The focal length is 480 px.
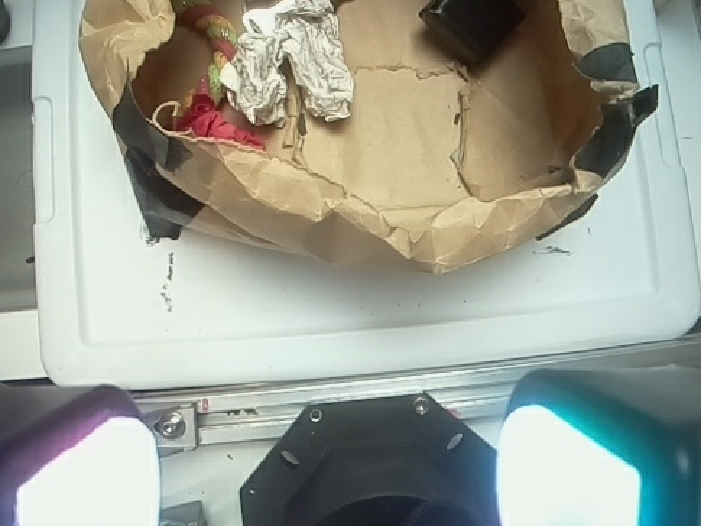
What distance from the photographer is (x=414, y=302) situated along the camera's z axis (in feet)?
0.949

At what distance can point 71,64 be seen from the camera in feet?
0.946

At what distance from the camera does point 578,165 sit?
185 millimetres

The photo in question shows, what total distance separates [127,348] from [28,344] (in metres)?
0.068

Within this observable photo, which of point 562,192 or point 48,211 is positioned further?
point 48,211

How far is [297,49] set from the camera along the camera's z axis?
0.851 ft

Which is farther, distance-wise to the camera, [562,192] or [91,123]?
[91,123]

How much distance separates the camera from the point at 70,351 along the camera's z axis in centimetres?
27.7

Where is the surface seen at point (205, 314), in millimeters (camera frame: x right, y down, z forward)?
(-87, 31, 282)

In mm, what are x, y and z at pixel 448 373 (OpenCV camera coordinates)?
(58, 66, 289)

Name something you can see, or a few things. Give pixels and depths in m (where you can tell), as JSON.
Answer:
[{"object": "white board", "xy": [349, 312], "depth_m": 0.287}, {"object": "black hexagonal plate", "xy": [372, 492]}, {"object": "crumpled white paper", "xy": [317, 62], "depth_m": 0.265}, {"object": "black box", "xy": [470, 13], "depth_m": 0.273}, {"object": "brown paper bag", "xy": [366, 205]}, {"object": "coloured rope toy", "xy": [216, 32]}]

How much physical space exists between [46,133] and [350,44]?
0.204 m

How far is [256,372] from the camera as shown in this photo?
282 mm

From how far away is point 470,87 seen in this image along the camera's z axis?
0.981 feet

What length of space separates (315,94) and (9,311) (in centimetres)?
23.6

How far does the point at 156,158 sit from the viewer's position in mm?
174

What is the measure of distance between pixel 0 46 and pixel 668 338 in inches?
18.89
